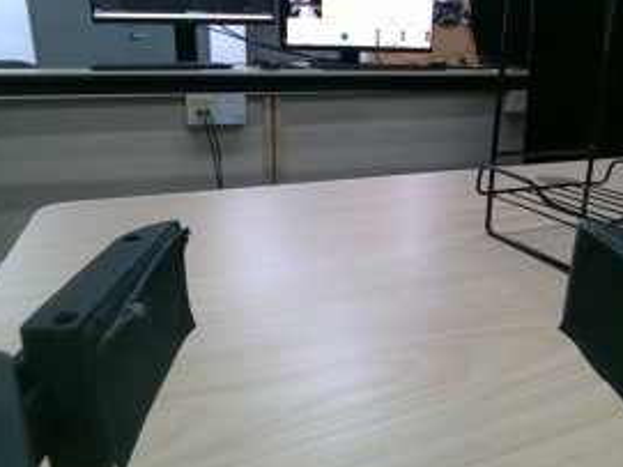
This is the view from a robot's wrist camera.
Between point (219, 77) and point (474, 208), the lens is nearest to point (474, 208).
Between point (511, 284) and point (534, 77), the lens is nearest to point (511, 284).
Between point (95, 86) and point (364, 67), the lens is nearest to point (95, 86).
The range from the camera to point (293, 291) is 30.3 centimetres.
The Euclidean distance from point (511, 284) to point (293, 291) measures 13.7 centimetres.
